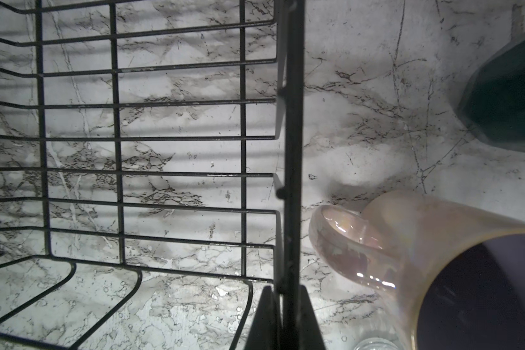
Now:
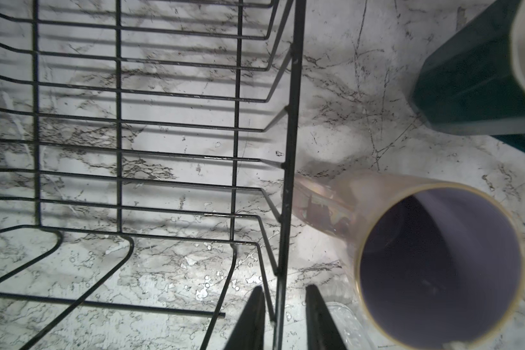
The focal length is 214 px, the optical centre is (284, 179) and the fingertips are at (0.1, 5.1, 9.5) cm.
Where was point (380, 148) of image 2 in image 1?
[426, 167]
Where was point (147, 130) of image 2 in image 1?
[176, 157]
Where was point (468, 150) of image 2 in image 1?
out of view
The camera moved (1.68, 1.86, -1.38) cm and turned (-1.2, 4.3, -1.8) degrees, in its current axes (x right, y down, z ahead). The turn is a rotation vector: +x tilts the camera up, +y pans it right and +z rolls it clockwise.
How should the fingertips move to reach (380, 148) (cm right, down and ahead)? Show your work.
In image 1: (426, 167)
Lens distortion: small
With the camera's turn undone = (426, 167) rotated by (1.2, -4.3, 1.8) degrees = (404, 167)
Parallax in x = 404 - 380 = 24 px
Pixels from centre = 404 - 284 = 120 px
Depth = (focal length * move right - pixels from centre * move ahead) / parallax = (214 * 1.68 - 120 * (-1.38)) / 24 = (359.52 - (-165.6)) / 24 = 525.12 / 24 = 21.9 cm
Right of the camera ≈ 9.8 cm
Down from the camera ≈ -2.9 cm
From the fingertips = (right, down, depth) - fingertips = (9.8, -2.9, 21.9) - (0.1, 5.1, 9.5) = (9.7, -8.0, 12.4) cm
If I closed now, would that point be between the fingertips? no
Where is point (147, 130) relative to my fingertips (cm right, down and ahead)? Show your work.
In image 1: (176, 157)
Lens distortion: small, but non-square pixels can throw off triangulation
Estimated depth ≈ 21.9 cm
Right of the camera ≈ -14.0 cm
Down from the camera ≈ -4.6 cm
From the fingertips = (right, down, depth) - fingertips = (-14.0, -4.6, 21.9) - (0.1, 5.1, 9.5) = (-14.1, -9.7, 12.4) cm
If I closed now, would that point be between the fingertips? no
